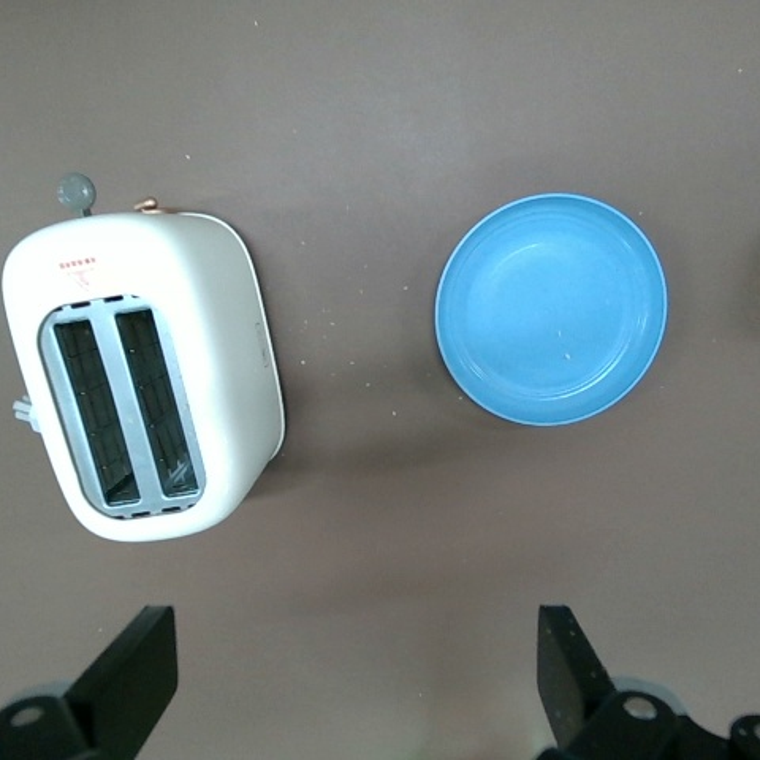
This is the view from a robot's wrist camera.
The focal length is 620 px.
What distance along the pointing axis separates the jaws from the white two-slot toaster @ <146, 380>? The white two-slot toaster @ <146, 380> is 27.0 centimetres ahead.
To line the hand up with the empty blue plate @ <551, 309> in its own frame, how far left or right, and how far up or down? The in-plane displacement from the gripper axis to the empty blue plate @ <551, 309> amounts to 14.6 centimetres right and 9.7 centimetres up.
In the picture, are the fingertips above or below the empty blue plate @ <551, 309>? In the picture, the fingertips are below the empty blue plate @ <551, 309>.
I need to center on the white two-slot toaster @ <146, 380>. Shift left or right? Left, no doubt.
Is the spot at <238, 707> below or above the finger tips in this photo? In the photo, the spot at <238, 707> is below the finger tips.
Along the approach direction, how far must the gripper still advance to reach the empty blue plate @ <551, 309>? Roughly 38.8 centimetres.
